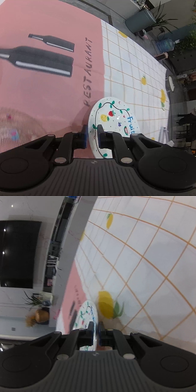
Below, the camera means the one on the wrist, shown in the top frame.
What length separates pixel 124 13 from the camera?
121.1 cm

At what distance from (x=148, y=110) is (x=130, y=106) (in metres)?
0.112

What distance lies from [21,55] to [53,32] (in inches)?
3.25

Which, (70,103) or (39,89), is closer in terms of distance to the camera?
(39,89)

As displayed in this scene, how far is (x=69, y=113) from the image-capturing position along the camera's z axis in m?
0.181

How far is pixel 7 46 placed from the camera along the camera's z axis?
0.124 meters

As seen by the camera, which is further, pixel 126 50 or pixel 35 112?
pixel 126 50

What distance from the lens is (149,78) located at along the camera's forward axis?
42.0cm

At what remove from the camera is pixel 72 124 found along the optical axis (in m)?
0.181

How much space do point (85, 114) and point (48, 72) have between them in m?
0.099

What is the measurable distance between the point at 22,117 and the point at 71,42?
6.65 inches

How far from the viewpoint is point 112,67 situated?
0.272 m

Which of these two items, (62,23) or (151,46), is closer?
(62,23)

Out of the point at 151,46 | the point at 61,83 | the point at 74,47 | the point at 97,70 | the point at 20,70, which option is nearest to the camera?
the point at 20,70

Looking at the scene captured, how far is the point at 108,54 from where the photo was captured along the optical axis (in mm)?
273

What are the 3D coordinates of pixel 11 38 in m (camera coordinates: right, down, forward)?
(-0.145, -0.104, 0.129)

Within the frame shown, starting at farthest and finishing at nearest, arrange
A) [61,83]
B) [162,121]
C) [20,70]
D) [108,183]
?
[162,121], [61,83], [20,70], [108,183]

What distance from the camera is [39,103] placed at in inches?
6.00

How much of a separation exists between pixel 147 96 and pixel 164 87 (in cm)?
28.5

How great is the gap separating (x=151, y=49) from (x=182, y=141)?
266.6 centimetres

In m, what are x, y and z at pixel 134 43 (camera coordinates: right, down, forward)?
(0.151, -0.222, 0.401)

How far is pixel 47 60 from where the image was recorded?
0.170m

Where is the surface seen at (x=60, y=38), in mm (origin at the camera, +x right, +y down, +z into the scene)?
(-73, -119, 193)
